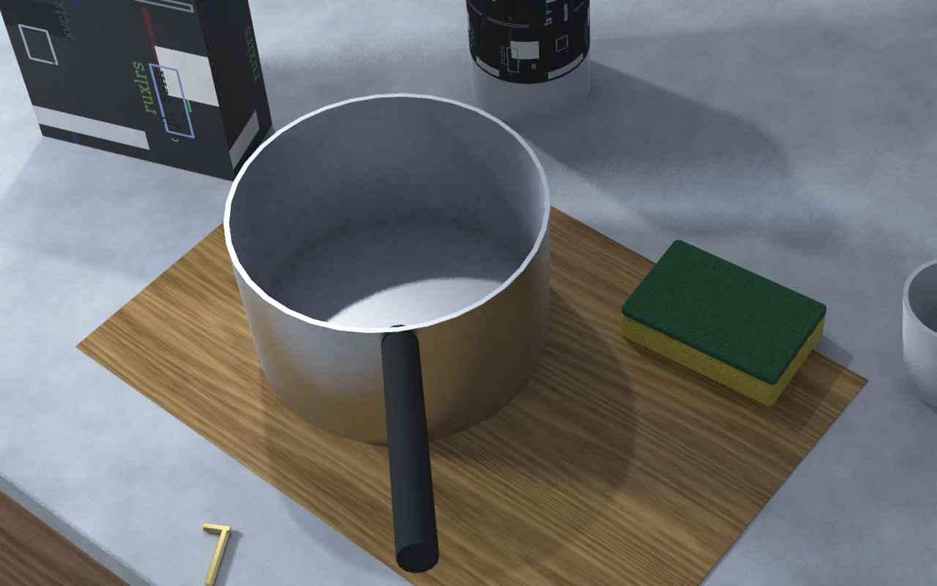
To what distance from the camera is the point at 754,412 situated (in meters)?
1.081

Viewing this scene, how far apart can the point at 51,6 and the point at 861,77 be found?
583mm

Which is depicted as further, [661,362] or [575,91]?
[575,91]

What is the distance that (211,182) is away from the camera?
1242 mm

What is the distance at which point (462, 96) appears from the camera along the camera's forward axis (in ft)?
4.216

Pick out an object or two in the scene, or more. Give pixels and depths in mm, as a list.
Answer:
- sponge (723, 321): 1094 mm

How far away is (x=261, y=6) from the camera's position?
1365 mm

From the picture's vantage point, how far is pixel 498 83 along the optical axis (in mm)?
1240

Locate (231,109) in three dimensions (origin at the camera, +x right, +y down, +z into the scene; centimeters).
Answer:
(-16.5, -12.8, 120.3)

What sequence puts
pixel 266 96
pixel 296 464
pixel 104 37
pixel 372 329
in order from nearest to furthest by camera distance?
pixel 372 329 < pixel 296 464 < pixel 104 37 < pixel 266 96

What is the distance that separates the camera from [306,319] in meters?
1.001

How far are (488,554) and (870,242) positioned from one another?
352 millimetres

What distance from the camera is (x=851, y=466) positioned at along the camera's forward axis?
105.3 cm

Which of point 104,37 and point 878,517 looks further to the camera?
point 104,37

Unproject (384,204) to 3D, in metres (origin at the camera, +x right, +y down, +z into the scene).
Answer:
(-0.058, -0.061, 1.191)

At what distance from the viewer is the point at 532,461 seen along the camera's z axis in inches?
42.00

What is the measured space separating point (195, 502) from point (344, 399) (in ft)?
0.371

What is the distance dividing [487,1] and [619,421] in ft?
1.018
